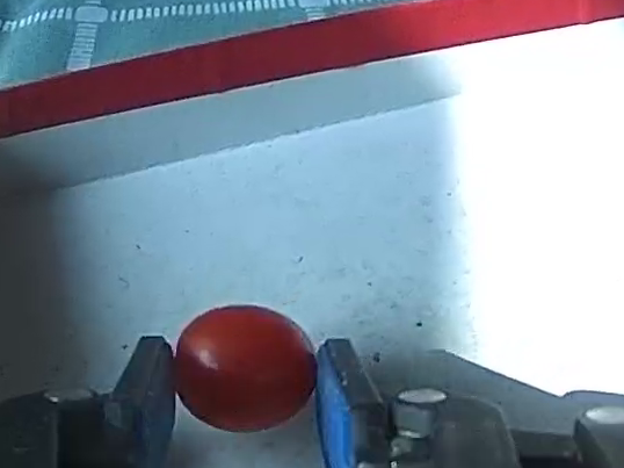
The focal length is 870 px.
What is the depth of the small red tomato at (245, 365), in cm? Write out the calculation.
Actual size ≈ 2.4 cm
Edges: (245, 304), (245, 432)
Size in pixels = 432 - 304 = 128 px
Depth = focal length * actual size / size in pixels = 870 * 2.4 / 128 = 16.3 cm
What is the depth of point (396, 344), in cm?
19.8
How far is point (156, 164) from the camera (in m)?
0.26
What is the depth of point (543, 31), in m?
0.28
